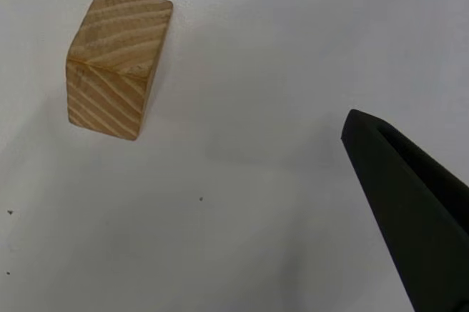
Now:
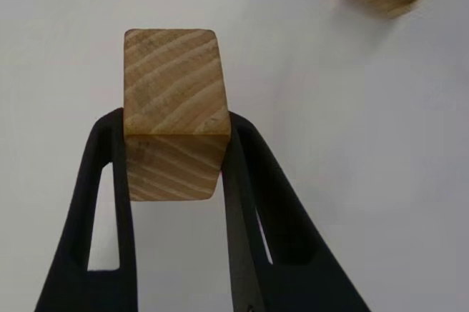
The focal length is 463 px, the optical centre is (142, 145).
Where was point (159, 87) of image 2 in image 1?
moved
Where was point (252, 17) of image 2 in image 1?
out of view
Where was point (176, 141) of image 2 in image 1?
moved
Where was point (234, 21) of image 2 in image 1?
out of view
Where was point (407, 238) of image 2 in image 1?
out of view
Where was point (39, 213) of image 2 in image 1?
out of view
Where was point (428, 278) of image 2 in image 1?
out of view
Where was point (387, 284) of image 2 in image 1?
out of view
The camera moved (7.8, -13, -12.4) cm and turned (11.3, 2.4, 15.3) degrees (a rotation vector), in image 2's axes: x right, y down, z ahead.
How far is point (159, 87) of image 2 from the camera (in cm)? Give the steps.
In image 1: it moved, so can't triangulate
Depth: about 11.6 cm
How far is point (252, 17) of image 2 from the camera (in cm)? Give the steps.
In image 1: out of view, so can't triangulate
Depth: about 26.4 cm
